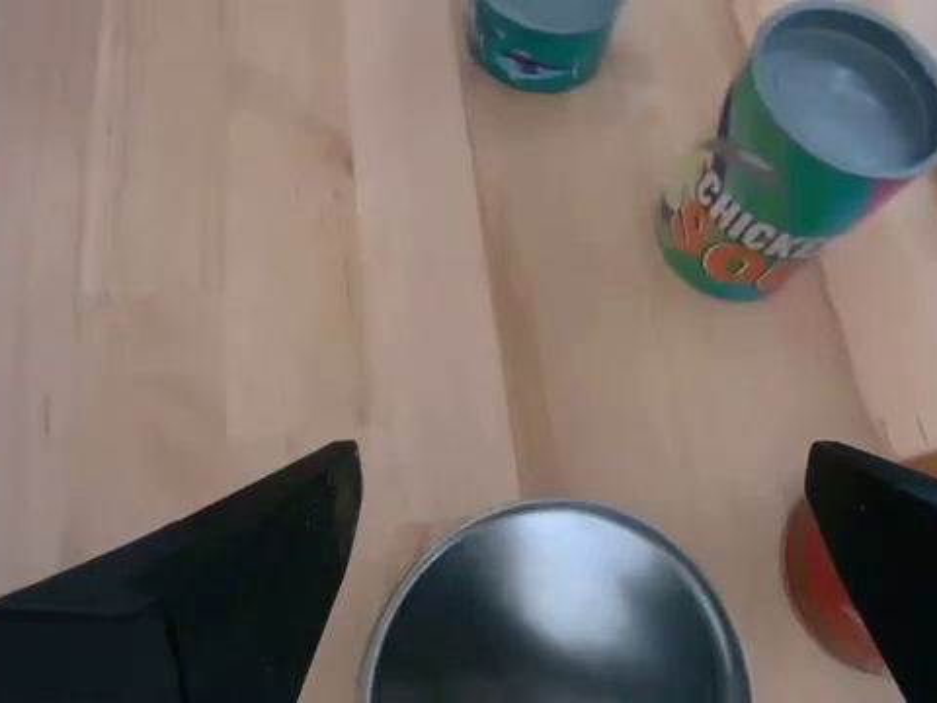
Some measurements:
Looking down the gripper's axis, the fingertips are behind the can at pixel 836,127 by 0.100 meters.
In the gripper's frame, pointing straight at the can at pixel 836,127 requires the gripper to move up.
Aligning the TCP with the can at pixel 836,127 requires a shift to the right.
